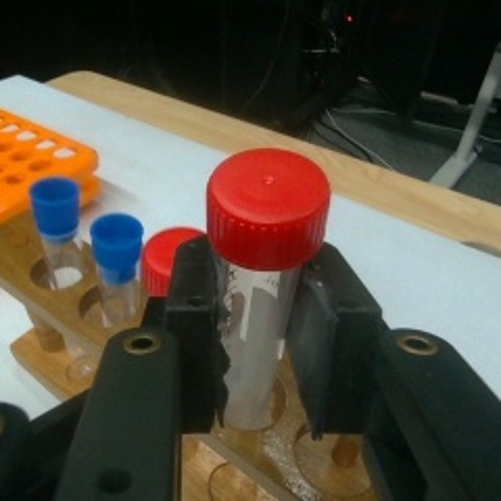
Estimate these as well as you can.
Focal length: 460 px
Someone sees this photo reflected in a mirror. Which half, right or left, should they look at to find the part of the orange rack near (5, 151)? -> right
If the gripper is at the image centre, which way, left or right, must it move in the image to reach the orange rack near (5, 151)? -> left
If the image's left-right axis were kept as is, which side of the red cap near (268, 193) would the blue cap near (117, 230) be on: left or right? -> left
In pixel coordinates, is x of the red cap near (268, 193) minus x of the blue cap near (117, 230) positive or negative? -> positive
